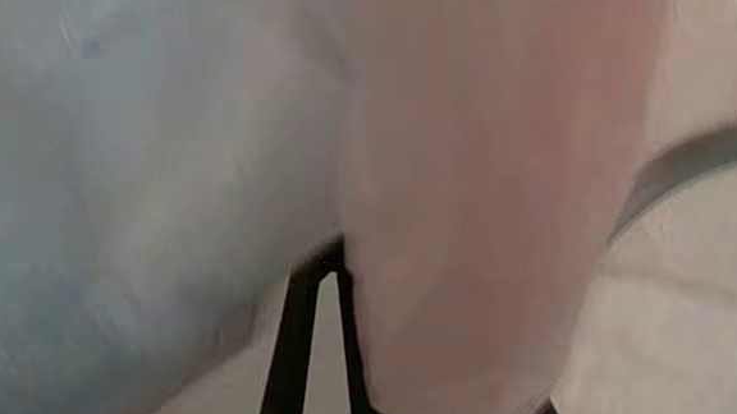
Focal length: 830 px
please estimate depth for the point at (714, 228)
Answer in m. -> Maybe 0.377 metres.
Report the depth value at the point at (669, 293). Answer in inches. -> About 15.0 inches from the camera.
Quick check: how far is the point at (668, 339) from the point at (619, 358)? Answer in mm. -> It comes to 24 millimetres.
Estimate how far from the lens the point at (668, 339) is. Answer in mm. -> 386 millimetres.
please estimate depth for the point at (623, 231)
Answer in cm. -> 37.7 centimetres or so.
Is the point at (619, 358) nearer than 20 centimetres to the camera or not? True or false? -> false
